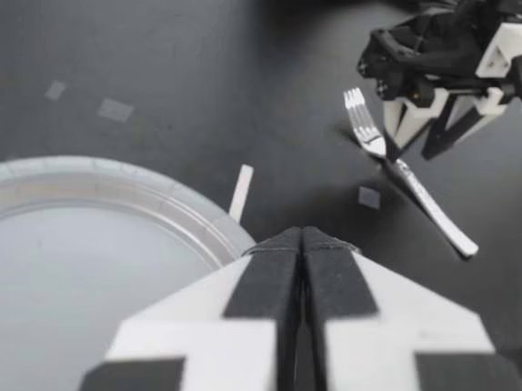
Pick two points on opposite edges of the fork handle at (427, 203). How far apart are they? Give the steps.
Actual size ≈ 8.6 cm
Opposite edges: (396, 167), (473, 255)
Size in the image = √((473 − 396)² + (255 − 167)²) = 117 px
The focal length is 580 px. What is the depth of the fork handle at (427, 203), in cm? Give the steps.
Depth = focal length × actual size ÷ size in the image = 580 × 8.6 ÷ 117 = 42.6 cm
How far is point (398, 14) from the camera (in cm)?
56.1
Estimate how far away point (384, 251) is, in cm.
38.9
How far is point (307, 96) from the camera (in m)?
0.45
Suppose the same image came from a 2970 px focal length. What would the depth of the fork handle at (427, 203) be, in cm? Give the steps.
Depth = focal length × actual size ÷ size in the image = 2970 × 8.6 ÷ 117 = 218.3 cm
